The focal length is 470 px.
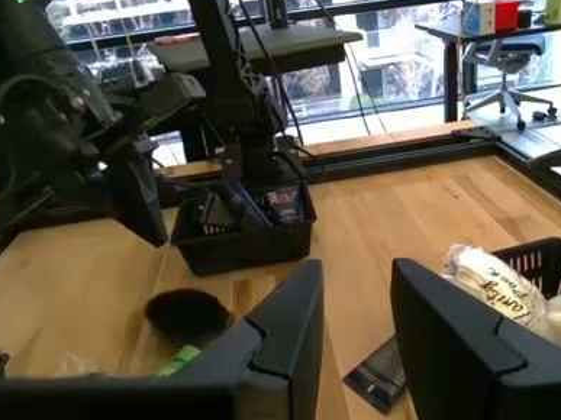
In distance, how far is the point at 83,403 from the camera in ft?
0.119

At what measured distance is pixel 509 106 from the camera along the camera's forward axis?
3222 millimetres

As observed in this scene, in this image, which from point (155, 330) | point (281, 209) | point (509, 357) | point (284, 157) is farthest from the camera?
point (284, 157)

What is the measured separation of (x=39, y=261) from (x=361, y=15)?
3.249 meters

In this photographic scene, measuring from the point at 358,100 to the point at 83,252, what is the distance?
3146 millimetres

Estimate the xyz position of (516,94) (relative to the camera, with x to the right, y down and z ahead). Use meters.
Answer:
(1.720, -0.838, 3.252)

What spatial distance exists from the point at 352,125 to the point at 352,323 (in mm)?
3185

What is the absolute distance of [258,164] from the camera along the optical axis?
69.7cm

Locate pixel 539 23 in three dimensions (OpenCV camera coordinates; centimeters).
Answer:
(123.7, -88.8, 210.5)

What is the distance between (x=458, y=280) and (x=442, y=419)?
0.281 meters

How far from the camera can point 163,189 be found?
69.7 centimetres

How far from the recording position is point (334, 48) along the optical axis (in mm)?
1131

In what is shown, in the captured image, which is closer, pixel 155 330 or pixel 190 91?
pixel 190 91

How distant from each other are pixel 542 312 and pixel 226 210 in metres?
0.361

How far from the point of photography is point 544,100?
125.22 inches

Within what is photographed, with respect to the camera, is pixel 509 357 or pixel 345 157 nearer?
pixel 509 357

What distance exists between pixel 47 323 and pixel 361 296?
31.6 centimetres

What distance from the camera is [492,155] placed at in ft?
2.304

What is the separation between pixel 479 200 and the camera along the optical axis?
58.7 centimetres

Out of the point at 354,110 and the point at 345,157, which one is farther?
the point at 354,110

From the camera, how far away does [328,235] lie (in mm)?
567

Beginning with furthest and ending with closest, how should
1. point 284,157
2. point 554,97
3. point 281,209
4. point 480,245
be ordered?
point 554,97
point 284,157
point 281,209
point 480,245

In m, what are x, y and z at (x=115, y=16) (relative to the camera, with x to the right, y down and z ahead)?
(-0.945, -1.118, 2.749)
